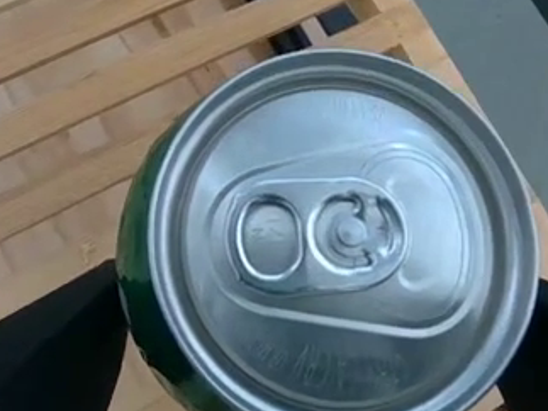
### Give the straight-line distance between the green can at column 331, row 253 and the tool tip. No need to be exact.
About 3 cm straight-line.

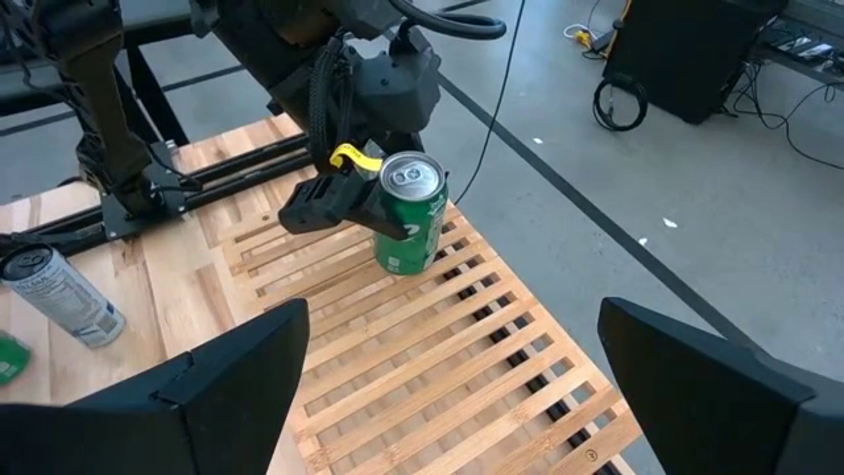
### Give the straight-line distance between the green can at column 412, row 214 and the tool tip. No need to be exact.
About 25 cm straight-line.

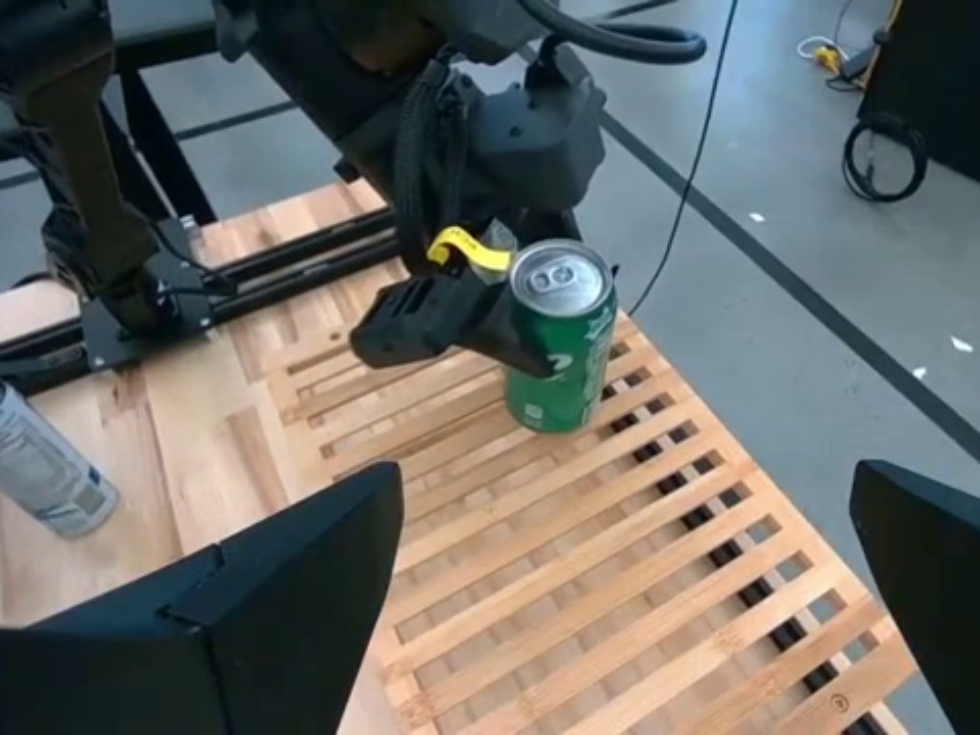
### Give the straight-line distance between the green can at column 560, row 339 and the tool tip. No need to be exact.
About 25 cm straight-line.

